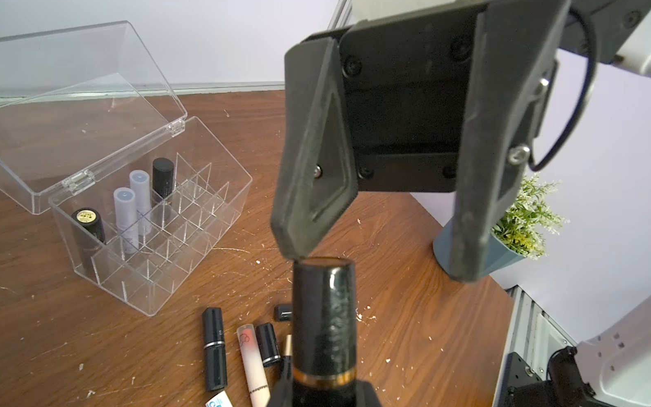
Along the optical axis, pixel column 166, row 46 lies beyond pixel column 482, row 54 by 407 mm.
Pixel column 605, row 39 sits 145 mm from the camera.
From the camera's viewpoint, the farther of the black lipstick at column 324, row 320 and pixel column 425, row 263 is pixel column 425, row 263.
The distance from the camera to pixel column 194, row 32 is 508 mm.
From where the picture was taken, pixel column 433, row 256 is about 558 mm away.
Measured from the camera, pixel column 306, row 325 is 75 mm away.
